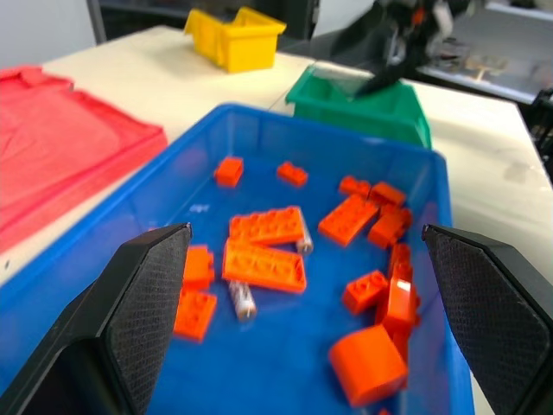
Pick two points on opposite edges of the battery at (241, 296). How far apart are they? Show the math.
Actual size ≈ 2.7 cm
Endpoints: (237, 282), (248, 319)
Size in the image = √((248 − 237)² + (319 − 282)²) = 39 px
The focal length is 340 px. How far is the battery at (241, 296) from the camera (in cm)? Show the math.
Distance = focal length × actual size ÷ size in the image = 340 × 2.7 ÷ 39 = 23.5 cm
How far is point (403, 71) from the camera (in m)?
0.358
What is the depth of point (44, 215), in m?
0.287
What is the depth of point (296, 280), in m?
0.249
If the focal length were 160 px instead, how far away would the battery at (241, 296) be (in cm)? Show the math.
Distance = focal length × actual size ÷ size in the image = 160 × 2.7 ÷ 39 = 11.1 cm
